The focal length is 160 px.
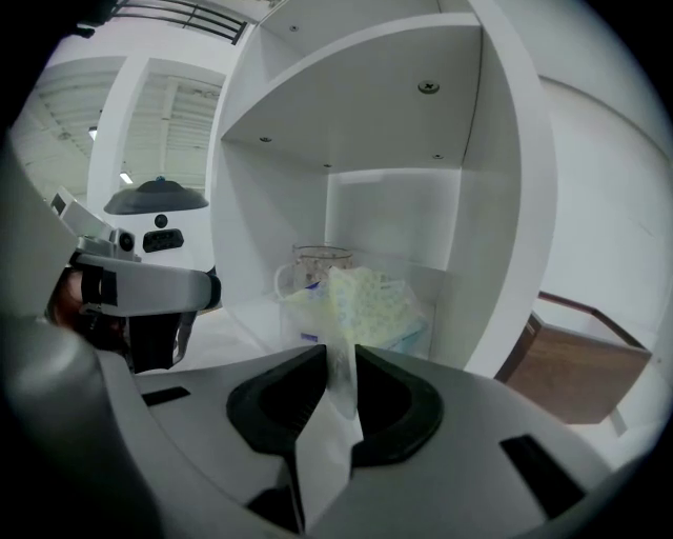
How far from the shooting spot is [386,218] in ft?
0.953

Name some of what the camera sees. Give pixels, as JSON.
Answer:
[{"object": "shelf", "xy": [505, 210]}, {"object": "glass mug", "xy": [314, 262]}]

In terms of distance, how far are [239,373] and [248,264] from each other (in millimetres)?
189

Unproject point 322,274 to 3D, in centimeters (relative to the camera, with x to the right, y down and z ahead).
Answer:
(-2.0, 0.6, 19.9)

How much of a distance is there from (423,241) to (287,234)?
0.783ft

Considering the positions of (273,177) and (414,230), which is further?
(414,230)

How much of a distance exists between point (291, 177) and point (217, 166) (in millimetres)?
122

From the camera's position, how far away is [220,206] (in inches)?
6.52

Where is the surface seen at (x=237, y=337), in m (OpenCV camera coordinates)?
(-0.129, 0.086, 0.173)

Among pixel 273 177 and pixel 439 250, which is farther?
pixel 439 250

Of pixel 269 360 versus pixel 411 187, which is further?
pixel 411 187

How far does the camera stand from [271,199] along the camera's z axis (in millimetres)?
224

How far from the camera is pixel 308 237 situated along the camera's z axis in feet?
1.018

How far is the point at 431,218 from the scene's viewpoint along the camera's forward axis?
0.796 feet

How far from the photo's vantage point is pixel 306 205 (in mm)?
287

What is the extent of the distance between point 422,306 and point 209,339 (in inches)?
12.68

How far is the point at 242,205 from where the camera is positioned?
0.623ft

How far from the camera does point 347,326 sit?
4.12 inches
